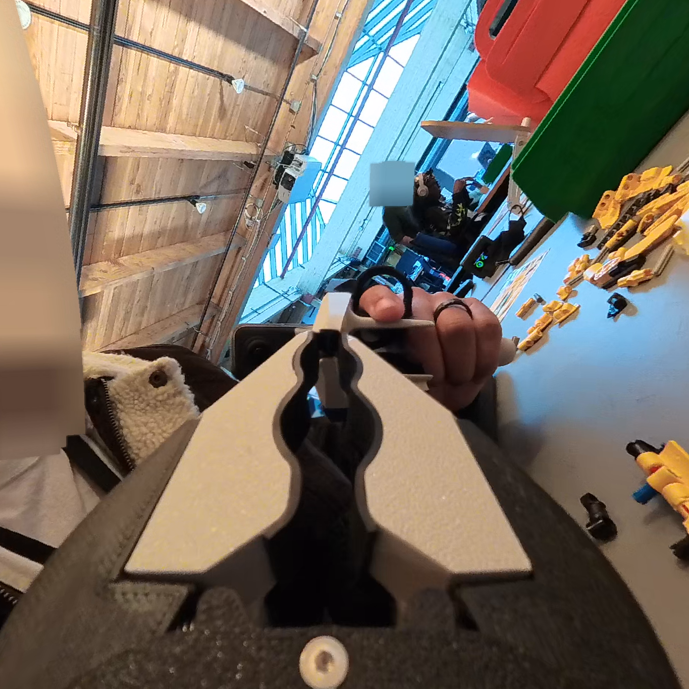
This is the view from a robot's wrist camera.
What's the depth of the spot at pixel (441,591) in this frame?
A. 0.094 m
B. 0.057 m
B.
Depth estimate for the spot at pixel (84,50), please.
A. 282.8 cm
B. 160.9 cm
A.
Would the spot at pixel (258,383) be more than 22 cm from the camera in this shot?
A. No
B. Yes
A.
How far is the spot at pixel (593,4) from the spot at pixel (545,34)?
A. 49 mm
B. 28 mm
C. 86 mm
C.
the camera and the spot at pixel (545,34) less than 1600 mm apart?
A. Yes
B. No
A.
